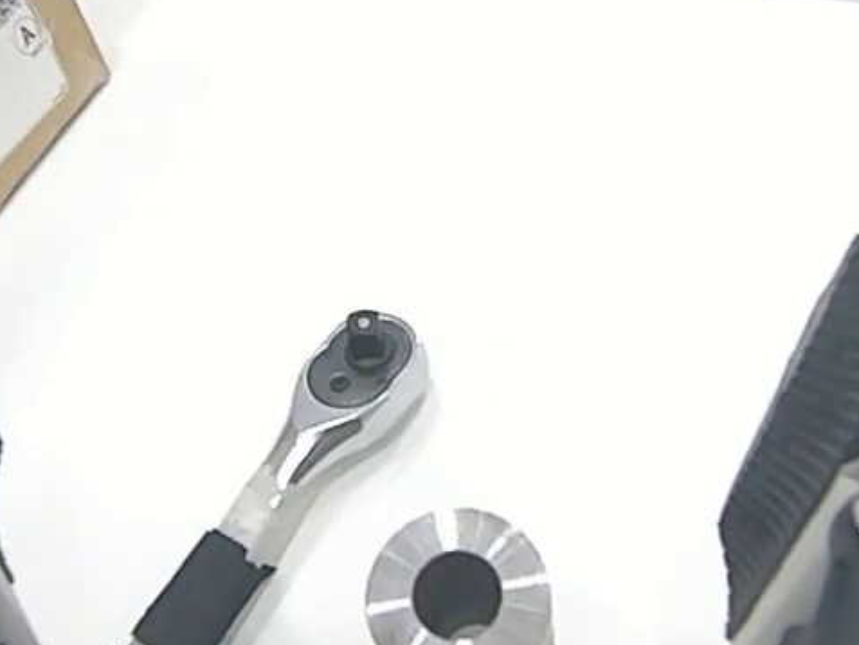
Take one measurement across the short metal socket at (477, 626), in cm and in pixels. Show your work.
Actual size ≈ 3.7 cm
Opposite edges: (369, 631), (552, 623)
Size in the image = √((552 - 369)² + (631 - 623)²) = 183 px
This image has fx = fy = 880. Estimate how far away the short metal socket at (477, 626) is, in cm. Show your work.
Depth = focal length · actual size / size in the image = 880 · 3.7 / 183 = 17.8 cm
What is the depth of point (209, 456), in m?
0.27
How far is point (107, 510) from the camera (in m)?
0.26
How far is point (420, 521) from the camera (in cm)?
18.9
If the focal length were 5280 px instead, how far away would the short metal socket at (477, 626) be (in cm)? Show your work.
Depth = focal length · actual size / size in the image = 5280 · 3.7 / 183 = 106.8 cm
